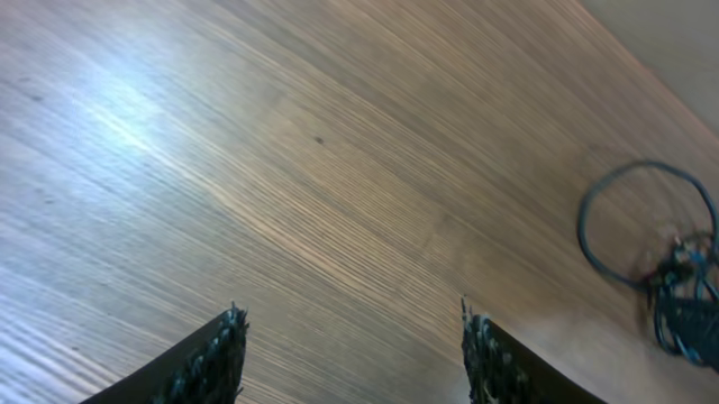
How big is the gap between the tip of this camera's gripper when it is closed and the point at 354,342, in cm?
19.9

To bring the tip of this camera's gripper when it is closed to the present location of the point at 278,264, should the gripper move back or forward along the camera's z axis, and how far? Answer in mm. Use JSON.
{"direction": "forward", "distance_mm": 174}

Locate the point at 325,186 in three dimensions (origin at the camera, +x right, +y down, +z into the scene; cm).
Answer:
(-2.8, -1.3, 28.6)

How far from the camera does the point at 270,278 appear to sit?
0.27 meters

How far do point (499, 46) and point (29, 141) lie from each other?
1.260 ft

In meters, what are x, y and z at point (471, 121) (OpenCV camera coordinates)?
(0.101, -0.075, 0.333)

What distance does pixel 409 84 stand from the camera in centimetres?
31.8

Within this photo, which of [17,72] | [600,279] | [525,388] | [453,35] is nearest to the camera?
[525,388]

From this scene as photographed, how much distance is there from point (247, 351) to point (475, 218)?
215 mm

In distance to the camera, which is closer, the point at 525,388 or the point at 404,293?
the point at 525,388

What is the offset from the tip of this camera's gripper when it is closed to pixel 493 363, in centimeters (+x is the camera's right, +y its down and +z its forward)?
(3.0, 0.1, -1.7)

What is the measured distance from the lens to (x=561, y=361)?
0.33 meters

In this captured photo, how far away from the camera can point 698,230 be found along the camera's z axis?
0.41 metres

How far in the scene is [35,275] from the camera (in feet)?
0.74

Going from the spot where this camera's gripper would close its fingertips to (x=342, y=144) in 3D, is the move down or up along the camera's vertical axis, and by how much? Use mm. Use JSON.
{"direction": "up", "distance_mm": 81}

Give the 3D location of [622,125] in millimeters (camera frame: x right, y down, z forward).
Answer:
(283, -84, 389)

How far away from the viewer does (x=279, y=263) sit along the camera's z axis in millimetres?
270

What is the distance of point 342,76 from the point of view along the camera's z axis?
0.984ft

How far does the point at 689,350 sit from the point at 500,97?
0.31m

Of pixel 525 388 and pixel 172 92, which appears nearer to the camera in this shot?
pixel 525 388

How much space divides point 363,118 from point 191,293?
185mm

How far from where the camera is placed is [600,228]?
0.36 meters

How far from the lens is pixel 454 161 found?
32.3cm

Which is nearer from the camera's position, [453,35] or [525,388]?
[525,388]

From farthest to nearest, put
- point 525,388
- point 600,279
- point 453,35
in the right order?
point 600,279 → point 453,35 → point 525,388

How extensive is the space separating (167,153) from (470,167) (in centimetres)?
24.5

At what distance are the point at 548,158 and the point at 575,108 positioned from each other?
0.223 ft
